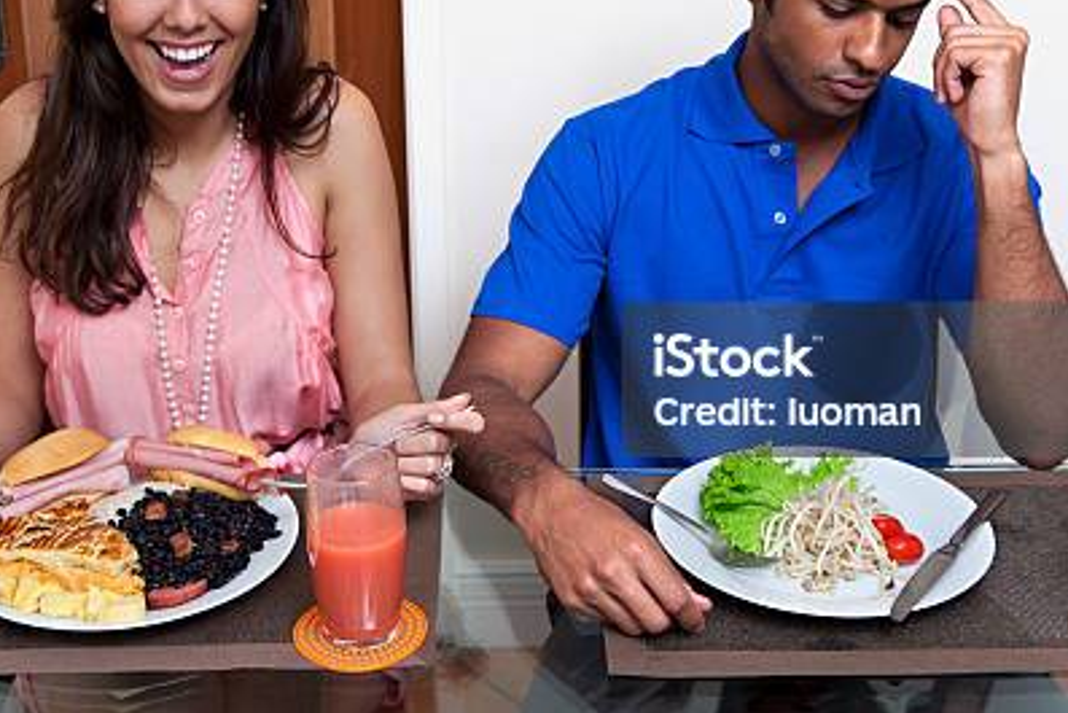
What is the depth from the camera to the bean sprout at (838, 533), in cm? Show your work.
Edge pixels: (765, 553), (888, 553)
Physical span across the line of sight ≈ 9.3 cm
Apparent span = 888 - 765 = 123 px
Focal length ≈ 1490 px
Distance from the camera = focal length × physical span / apparent span = 1490 × 9.3 / 123 = 112.7 cm
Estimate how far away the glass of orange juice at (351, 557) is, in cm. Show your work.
Edge pixels: (356, 443), (356, 645)
Physical span across the line of sight ≈ 14.5 cm
Apparent span = 645 - 443 = 202 px
Distance from the camera = focal length × physical span / apparent span = 1490 × 14.5 / 202 = 107.0 cm
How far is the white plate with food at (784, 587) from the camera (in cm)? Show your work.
Edge pixels: (654, 537), (996, 537)
Physical span across the line of sight ≈ 25.9 cm
Apparent span = 996 - 654 = 342 px
Distance from the camera = focal length × physical span / apparent span = 1490 × 25.9 / 342 = 112.8 cm
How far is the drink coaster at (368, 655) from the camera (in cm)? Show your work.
Edge pixels: (292, 640), (429, 630)
Physical span across the line of sight ≈ 9.7 cm
Apparent span = √((429 - 292)² + (640 - 630)²) = 137 px
Distance from the camera = focal length × physical span / apparent span = 1490 × 9.7 / 137 = 105.5 cm
